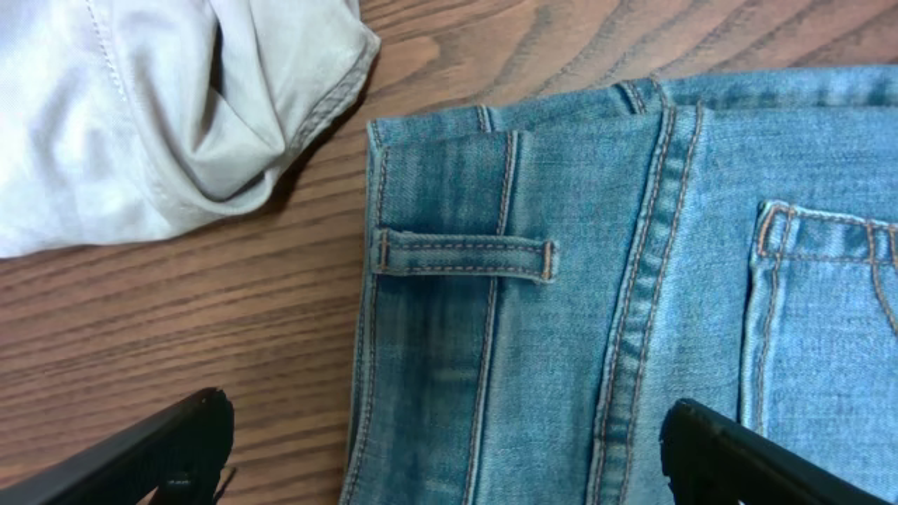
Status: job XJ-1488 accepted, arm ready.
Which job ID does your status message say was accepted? The accepted job is XJ-1488.
how much do i slide the jaws over and up or down so they're lined up on the point @ (437, 184)
Answer in a sentence. Lining the jaws up with the point @ (437, 184) requires a translation of 0.00 metres to the left and 0.03 metres up.
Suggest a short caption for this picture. Denim and pale fabric on a wooden surface
How much more must the gripper move forward for its fingers to be level with the point @ (437, 184)? Answer in a sentence. Along the tool axis, the point @ (437, 184) sits beyond the tool tip by 0.05 metres.
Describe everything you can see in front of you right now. A blue denim item with stitched seams, a short denim strap and a pocket lies on a brown wood-grain surface. A crumpled pale grey or white fabric item sits at the upper left. Two black gripper fingers reach in from the lower corners.
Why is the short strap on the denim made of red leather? It isn't; it's blue denim.
